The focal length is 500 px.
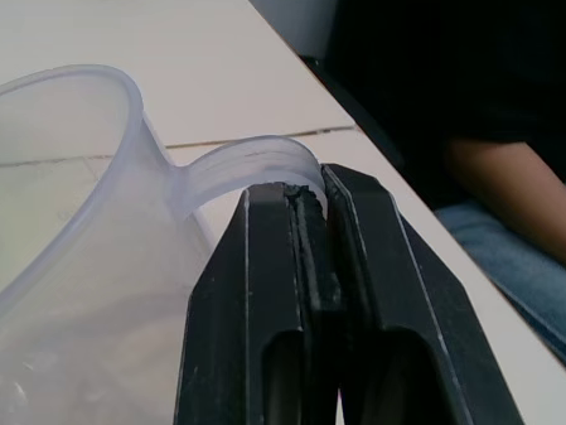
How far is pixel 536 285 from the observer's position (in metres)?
0.603

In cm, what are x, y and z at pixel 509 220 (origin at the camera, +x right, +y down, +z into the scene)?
(28.9, 0.9, 64.4)

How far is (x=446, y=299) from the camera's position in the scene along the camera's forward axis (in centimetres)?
6.3

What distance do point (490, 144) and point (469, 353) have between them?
0.638 m

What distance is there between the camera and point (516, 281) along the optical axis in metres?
0.611

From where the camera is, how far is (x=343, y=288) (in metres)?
0.065

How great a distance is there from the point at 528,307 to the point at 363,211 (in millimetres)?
610

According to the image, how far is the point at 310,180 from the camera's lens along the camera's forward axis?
0.086 meters

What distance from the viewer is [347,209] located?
0.072 m

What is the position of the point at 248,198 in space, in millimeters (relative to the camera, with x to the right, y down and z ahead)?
(-5, -2, 76)

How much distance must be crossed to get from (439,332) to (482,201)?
66.2cm

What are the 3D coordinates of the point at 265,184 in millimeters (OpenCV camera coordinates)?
(-3, -5, 81)

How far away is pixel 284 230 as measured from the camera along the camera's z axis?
6.9cm

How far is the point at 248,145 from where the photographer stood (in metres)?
0.097

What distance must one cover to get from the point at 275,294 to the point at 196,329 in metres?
0.011

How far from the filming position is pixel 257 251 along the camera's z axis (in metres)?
0.065
